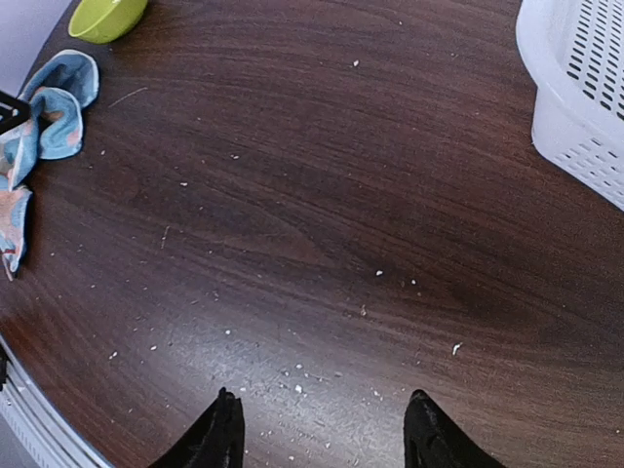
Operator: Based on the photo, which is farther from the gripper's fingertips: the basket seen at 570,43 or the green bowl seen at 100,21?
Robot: The green bowl
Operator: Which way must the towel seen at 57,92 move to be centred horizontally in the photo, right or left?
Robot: Right
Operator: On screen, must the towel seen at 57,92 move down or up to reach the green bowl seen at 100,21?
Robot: Up
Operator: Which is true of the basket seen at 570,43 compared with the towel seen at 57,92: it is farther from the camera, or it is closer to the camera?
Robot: Closer
